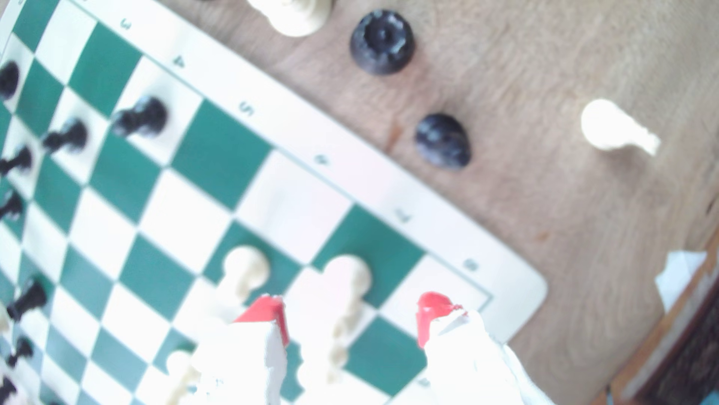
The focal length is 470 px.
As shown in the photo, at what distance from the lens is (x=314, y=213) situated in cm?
18.7

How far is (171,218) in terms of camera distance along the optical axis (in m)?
0.188

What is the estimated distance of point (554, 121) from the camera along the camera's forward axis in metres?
0.176

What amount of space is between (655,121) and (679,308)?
0.759 metres

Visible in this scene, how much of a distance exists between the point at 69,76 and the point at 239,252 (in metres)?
0.127

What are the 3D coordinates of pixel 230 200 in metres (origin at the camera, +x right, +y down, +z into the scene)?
(-0.061, -0.005, 0.185)

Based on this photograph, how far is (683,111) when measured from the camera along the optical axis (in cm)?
17.2

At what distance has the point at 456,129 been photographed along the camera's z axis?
168mm

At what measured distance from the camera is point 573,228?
0.190 metres

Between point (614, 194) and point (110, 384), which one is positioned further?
point (110, 384)

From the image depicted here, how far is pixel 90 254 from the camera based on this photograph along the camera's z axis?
193 mm

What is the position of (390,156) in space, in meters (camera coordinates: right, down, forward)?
(0.005, -0.022, 0.182)

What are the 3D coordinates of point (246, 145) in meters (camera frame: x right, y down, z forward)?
(-0.053, -0.027, 0.179)

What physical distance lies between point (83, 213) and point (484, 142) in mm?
192

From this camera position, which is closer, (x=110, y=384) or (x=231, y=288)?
(x=231, y=288)

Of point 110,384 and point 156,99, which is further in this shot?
point 110,384

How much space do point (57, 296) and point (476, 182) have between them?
0.777 ft

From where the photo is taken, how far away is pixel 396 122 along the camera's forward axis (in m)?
0.178

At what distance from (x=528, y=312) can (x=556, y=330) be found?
2.2cm

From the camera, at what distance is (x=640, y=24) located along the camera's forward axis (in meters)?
0.161

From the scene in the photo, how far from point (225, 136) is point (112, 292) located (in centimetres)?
10.7
